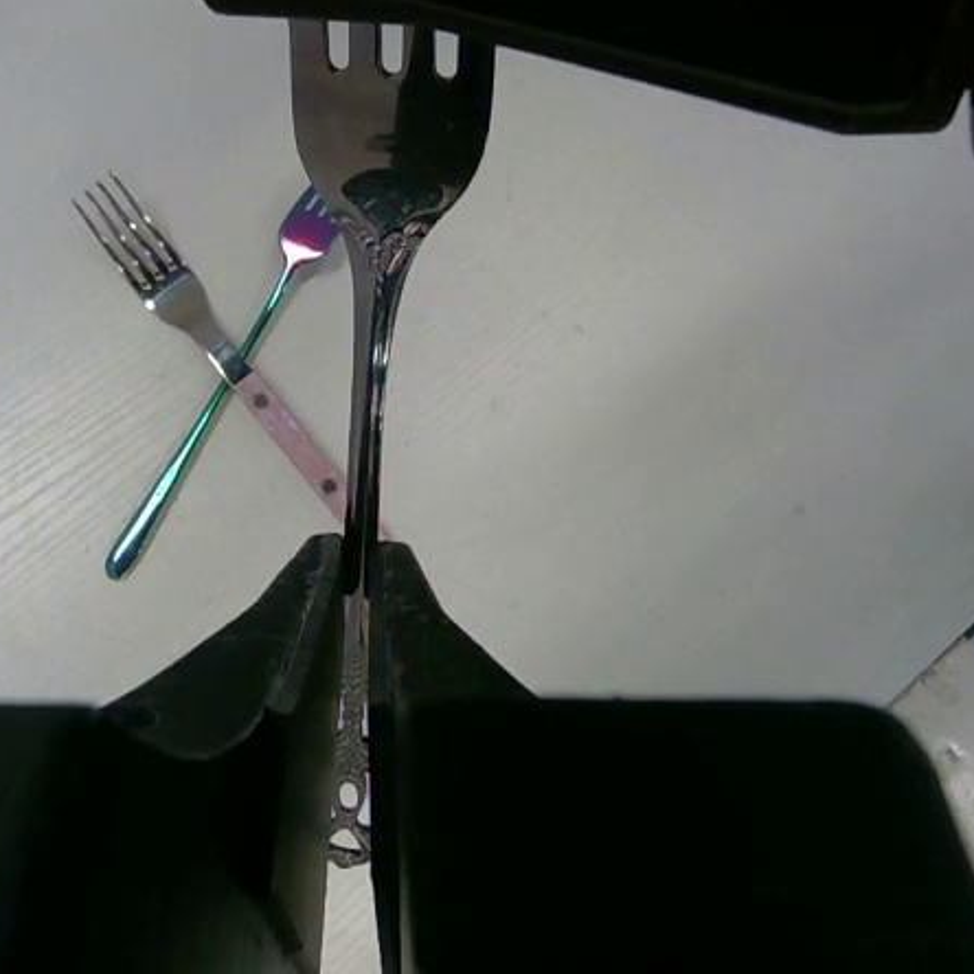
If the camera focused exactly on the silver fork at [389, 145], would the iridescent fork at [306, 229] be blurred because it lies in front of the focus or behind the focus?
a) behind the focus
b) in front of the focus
a) behind the focus
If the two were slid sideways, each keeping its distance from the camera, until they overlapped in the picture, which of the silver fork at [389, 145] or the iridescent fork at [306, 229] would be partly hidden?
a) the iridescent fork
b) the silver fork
a) the iridescent fork
